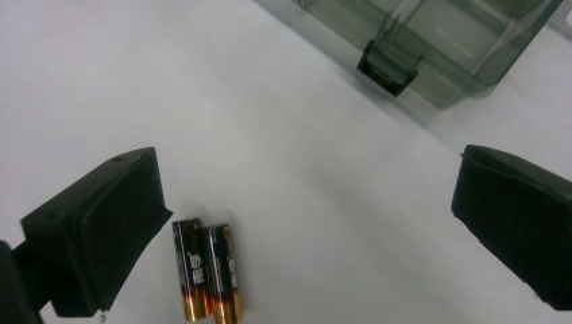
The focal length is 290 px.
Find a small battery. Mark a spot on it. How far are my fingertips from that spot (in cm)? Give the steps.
Where the fingertips would meet: at (308, 178), depth ≈ 11.2 cm
Small battery: at (188, 231), depth ≈ 14.6 cm
Forward = object depth − fingertip depth = 14.6 − 11.2 = 3.4 cm
Right of the fingertips ≈ -5.7 cm
Down from the fingertips ≈ 2.8 cm
Straight-line distance = √(forward² + right² + down²) = √(3.4² + (-5.7)² + 2.8²) = 7.2 cm
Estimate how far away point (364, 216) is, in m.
0.154
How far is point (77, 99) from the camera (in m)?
0.171
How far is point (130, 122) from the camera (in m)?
0.168
